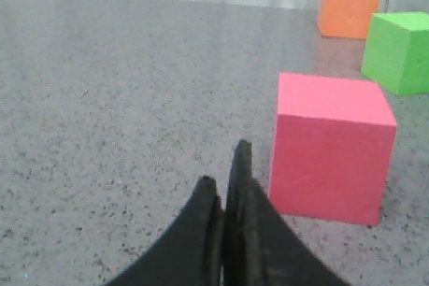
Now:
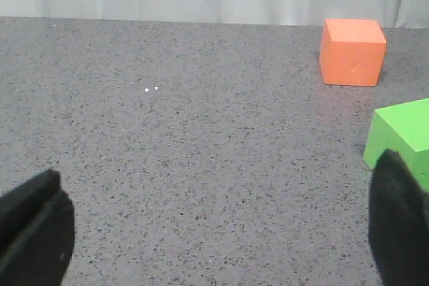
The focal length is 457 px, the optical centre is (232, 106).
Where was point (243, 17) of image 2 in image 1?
[246, 0]
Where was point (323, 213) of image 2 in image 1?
hidden
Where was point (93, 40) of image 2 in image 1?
[107, 6]
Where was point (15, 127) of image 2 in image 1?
[31, 41]
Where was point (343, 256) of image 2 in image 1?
hidden
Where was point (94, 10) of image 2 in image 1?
out of view
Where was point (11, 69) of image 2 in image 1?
[29, 15]
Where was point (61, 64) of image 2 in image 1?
[76, 14]
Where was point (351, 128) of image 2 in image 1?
[349, 58]
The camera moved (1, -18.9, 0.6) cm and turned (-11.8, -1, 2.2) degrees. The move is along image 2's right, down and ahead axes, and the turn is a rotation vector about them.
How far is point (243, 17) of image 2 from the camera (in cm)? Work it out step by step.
In image 1: (246, 0)
Lens distortion: small
Without the rotation = (246, 0) rotated by (11.8, 1, -2.2) degrees = (249, -106)
Shift in y = -106 - 17 = -123 px
Pixels from centre = -106 - 106 = -212 px
Depth = (focal length * move down - pixels from centre * move ahead) / shift = (457 * (-18.9) - (-212) * 0.6) / (-123) = (-8637.3 - (-127.2)) / (-123) = -8510.1 / (-123) = 69.2 cm
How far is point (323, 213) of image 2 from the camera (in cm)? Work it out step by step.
In image 1: hidden, so can't triangulate
Depth ~ 39.8 cm
